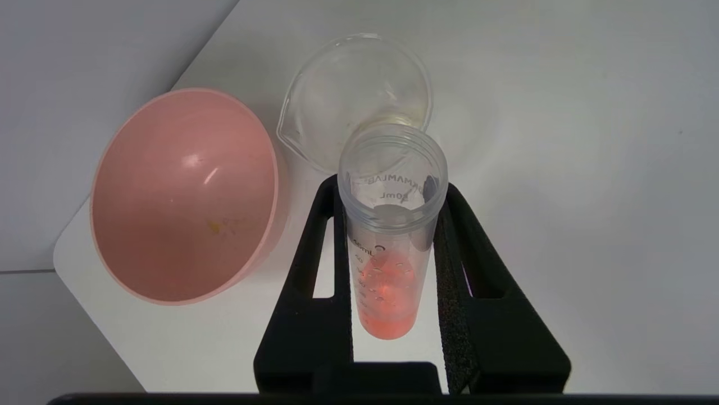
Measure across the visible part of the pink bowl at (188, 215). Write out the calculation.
Real size: about 14.3 cm
Opposite edges: (96, 246), (272, 147)
Size in pixels = sqrt((272 - 96)^2 + (246 - 147)^2) = 202 px
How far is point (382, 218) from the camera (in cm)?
10.1
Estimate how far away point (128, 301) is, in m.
0.33
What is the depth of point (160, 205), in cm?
29.9
